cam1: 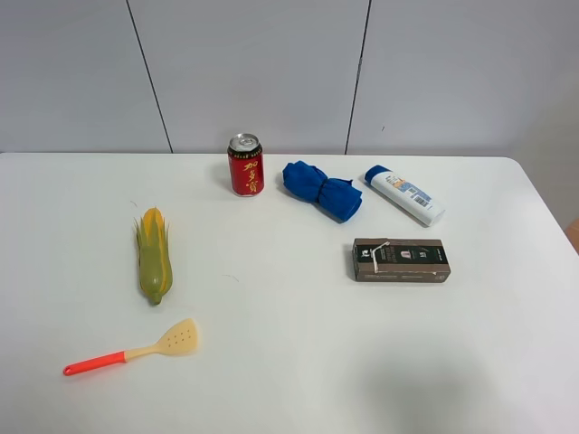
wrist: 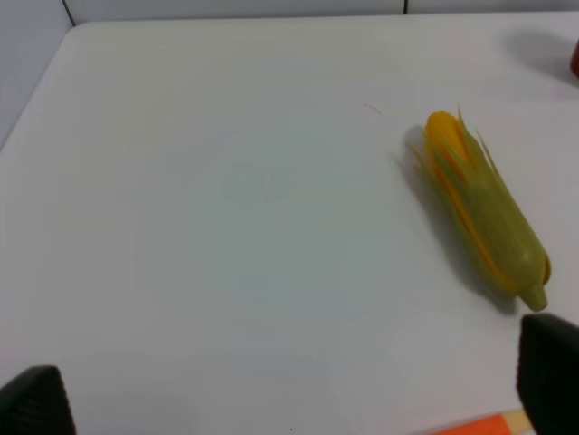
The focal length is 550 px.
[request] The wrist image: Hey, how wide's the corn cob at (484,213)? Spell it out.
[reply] Five centimetres
